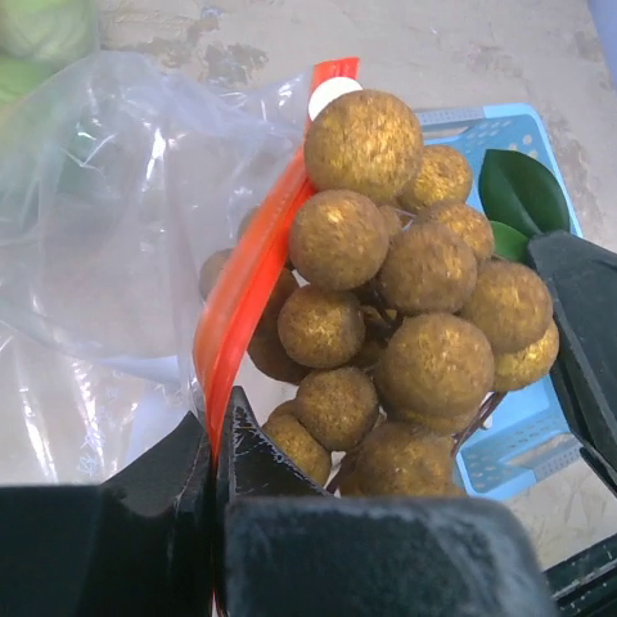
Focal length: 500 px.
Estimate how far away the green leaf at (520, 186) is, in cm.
17.8
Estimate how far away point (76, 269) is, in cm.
34.2
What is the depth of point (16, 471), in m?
0.319
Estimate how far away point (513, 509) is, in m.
0.459
